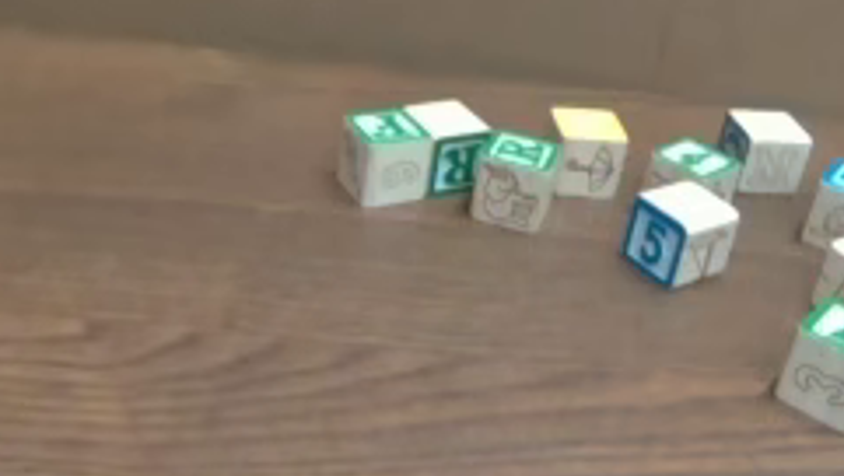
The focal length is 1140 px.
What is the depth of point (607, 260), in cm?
47.0
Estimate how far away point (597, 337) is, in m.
0.42
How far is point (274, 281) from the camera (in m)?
0.43
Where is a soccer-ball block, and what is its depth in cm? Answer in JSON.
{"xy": [520, 162], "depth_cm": 47.1}
